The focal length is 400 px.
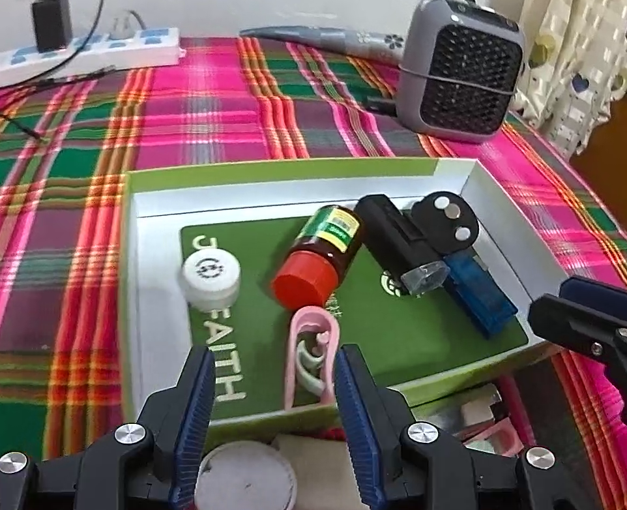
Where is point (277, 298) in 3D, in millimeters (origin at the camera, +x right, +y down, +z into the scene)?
(-18, 22, 204)

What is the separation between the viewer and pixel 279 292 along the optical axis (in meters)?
0.19

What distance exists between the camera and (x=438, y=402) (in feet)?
0.57

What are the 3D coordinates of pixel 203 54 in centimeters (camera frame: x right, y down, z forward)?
(-12.6, -24.0, 42.5)

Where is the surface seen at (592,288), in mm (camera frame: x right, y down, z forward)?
(137, 16, 162)

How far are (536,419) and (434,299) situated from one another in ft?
0.30

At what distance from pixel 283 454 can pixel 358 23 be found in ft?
2.31

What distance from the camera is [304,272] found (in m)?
0.18

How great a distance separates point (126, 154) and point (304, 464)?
0.798ft

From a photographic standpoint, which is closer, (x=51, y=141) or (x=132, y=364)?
(x=132, y=364)

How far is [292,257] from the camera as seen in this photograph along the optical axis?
0.626 feet

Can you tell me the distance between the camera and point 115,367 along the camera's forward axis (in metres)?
0.16

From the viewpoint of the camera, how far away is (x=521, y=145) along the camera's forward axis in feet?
1.34

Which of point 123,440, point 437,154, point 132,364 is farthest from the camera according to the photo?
point 437,154

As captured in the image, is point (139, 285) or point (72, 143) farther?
point (72, 143)

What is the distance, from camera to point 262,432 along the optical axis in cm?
13.5

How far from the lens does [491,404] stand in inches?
6.88

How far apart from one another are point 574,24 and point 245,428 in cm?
78.6

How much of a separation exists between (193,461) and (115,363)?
105mm

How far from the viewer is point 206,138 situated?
296 mm

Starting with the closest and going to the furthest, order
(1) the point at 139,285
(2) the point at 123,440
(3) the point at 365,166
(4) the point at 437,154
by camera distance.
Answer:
(2) the point at 123,440 → (1) the point at 139,285 → (3) the point at 365,166 → (4) the point at 437,154

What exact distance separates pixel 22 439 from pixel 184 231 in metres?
0.14

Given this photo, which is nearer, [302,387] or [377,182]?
[302,387]
